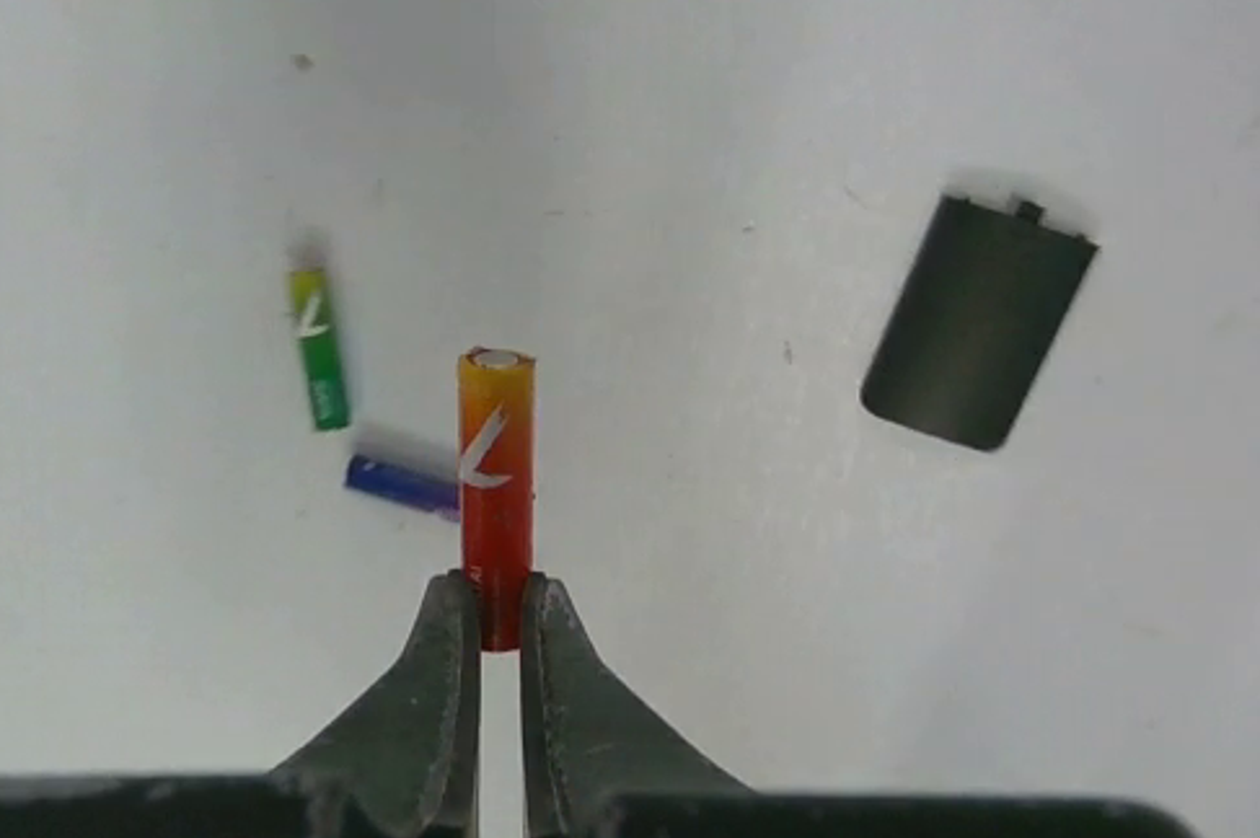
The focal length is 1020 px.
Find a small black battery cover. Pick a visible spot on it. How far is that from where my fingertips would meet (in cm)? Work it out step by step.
Where the fingertips would meet: pixel (505, 599), depth ≈ 14.9 cm
Small black battery cover: pixel (981, 316), depth ≈ 24.6 cm
Ahead = object depth − fingertip depth = 24.6 − 14.9 = 9.7 cm
Right of the fingertips ≈ 11.6 cm
Down from the fingertips ≈ -5.8 cm
Total distance = √(ahead² + right² + down²) = √(9.7² + 11.6² + (-5.8)²) = 16.2 cm
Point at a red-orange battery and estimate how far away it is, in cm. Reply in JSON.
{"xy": [495, 482], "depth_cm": 13.6}
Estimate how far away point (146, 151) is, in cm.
26.5
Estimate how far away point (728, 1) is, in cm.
23.7
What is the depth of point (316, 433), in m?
0.283
